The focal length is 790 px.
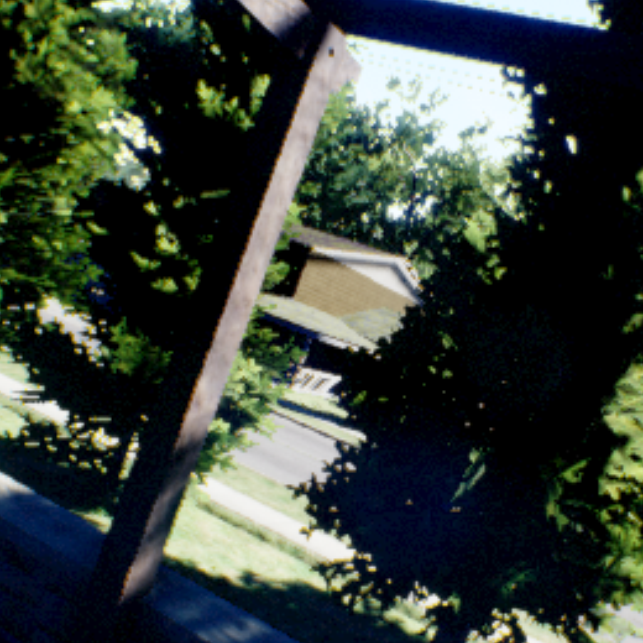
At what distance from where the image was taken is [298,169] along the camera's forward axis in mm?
3075

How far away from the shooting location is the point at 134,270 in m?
11.2

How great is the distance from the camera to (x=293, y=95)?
298 centimetres

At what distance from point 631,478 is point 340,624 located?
4.02 metres

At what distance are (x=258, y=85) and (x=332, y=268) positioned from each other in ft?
113

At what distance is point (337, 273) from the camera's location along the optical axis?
4642 cm

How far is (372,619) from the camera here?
10287 millimetres

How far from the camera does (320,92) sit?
3.05 meters

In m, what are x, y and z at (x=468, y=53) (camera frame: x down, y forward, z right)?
(-0.90, 2.73, 0.52)

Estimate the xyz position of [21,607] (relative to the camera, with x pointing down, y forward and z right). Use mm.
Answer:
(1204, 3376, -1225)

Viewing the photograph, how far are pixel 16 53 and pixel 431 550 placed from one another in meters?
10.0

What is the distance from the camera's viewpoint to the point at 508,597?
23.6ft

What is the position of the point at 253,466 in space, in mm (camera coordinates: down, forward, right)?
(3252, 17512, -1391)

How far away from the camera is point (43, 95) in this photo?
14239 mm

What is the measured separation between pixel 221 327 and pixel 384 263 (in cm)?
4814

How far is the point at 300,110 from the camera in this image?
298 centimetres
